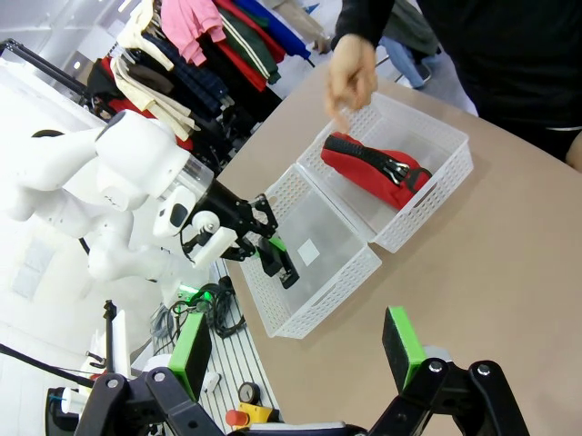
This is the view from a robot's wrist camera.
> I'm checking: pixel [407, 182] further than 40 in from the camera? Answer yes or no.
No.
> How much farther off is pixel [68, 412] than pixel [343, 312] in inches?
14.4 in more distance.
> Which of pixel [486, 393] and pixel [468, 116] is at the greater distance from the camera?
The more distant is pixel [468, 116].
